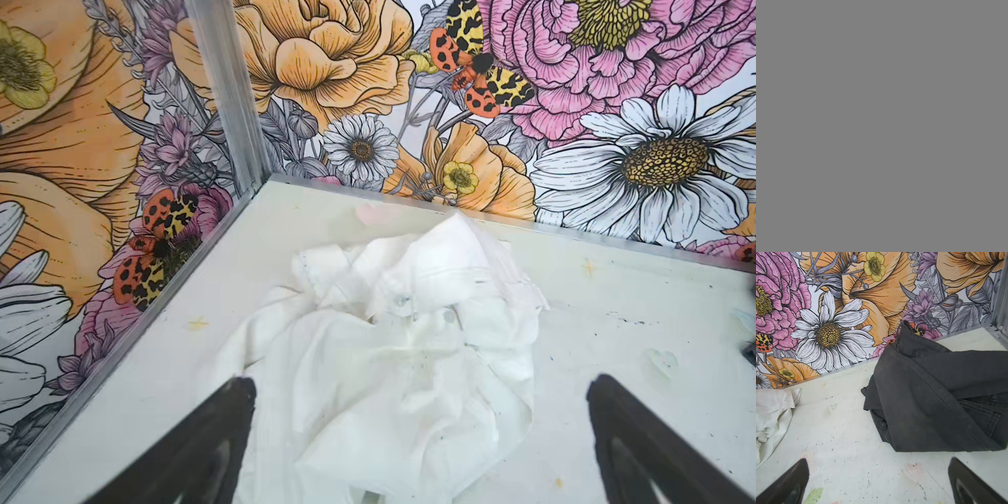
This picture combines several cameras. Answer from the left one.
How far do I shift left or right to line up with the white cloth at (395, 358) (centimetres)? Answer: 2.3 to the left
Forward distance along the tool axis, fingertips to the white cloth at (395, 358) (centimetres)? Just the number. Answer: 16.5
